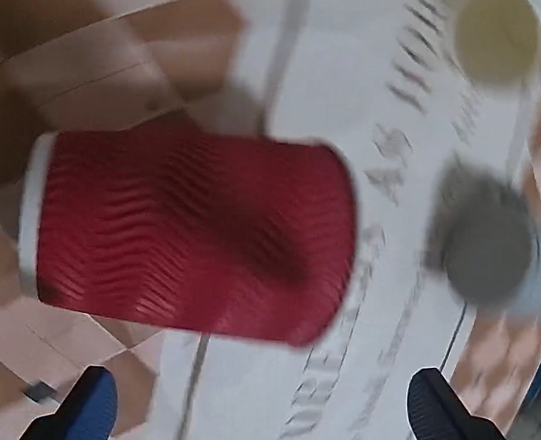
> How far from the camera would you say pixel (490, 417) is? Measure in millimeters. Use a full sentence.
Looking through the camera, pixel (490, 417) is about 434 millimeters away.
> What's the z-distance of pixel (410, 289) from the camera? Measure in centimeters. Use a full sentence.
In this image, the depth of pixel (410, 289) is roughly 29.4 centimeters.
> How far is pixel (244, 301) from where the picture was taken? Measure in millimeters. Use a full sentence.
Seen from the camera, pixel (244, 301) lies at a depth of 143 millimeters.
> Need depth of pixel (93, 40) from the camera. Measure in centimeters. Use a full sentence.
The depth of pixel (93, 40) is 16.5 centimeters.
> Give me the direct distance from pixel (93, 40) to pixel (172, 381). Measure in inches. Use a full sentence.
Going straight from pixel (93, 40) to pixel (172, 381) covers 6.9 inches.
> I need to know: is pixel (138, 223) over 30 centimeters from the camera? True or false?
False
